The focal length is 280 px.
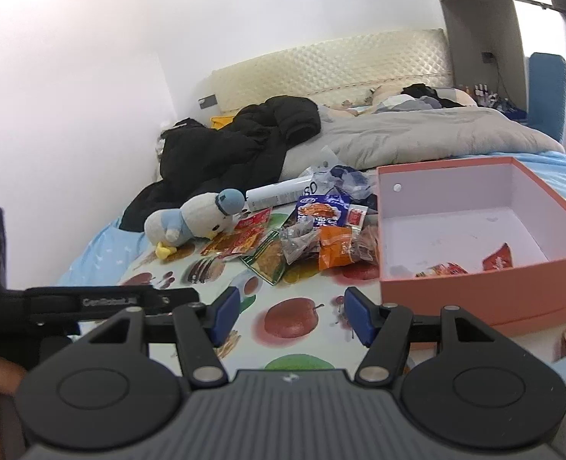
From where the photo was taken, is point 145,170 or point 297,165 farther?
point 145,170

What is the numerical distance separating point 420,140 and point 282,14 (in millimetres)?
1644

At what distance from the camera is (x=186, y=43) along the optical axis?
1.86 meters

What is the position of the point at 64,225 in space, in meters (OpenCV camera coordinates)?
(-1.115, -0.016, 1.121)

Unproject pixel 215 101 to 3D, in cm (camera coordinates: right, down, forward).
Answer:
(-55.6, -104.0, 209.4)

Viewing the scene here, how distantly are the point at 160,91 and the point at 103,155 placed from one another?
91.2 cm

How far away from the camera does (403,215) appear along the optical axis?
55.7 centimetres

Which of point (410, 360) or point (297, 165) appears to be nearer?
point (410, 360)

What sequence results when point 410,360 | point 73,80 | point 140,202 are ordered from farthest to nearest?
1. point 73,80
2. point 140,202
3. point 410,360

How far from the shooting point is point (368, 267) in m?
0.46

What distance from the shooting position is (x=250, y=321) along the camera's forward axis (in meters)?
0.42

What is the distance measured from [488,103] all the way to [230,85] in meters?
1.93

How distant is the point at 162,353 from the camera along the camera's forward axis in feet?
1.27

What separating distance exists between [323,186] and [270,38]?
69.01 inches

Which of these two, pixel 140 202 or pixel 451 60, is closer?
pixel 140 202

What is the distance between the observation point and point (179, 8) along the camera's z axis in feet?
5.56

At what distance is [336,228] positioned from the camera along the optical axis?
508 mm

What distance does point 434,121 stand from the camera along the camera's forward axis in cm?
90.4

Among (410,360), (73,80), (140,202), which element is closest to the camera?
(410,360)

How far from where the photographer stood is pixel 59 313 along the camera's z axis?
0.13 metres

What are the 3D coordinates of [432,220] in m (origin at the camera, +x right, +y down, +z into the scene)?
(0.301, -0.018, 0.515)

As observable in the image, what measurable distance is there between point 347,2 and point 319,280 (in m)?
2.04

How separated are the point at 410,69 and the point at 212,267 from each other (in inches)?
74.41
